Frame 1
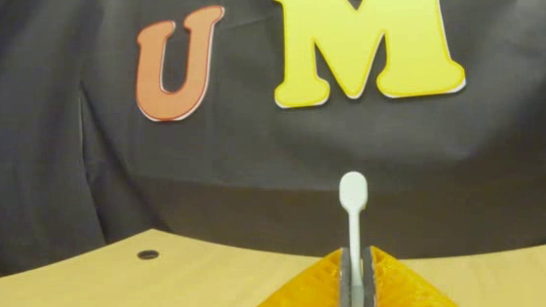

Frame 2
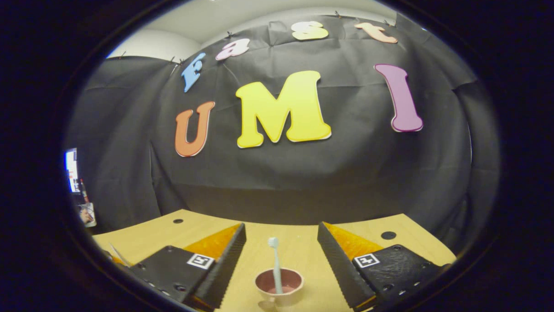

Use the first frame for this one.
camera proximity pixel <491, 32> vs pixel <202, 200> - pixel <491, 32>
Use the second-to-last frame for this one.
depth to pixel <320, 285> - 12 centimetres
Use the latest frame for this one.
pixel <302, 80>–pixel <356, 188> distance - 47 centimetres
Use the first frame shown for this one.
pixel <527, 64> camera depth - 33 centimetres
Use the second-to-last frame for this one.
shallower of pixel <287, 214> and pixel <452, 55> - pixel <452, 55>
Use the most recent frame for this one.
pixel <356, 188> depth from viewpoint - 40 centimetres
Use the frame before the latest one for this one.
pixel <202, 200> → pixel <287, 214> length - 20 centimetres
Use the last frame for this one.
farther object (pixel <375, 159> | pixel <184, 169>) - pixel <184, 169>
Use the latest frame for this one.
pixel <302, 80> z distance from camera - 47 centimetres
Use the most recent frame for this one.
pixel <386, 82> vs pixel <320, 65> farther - pixel <320, 65>
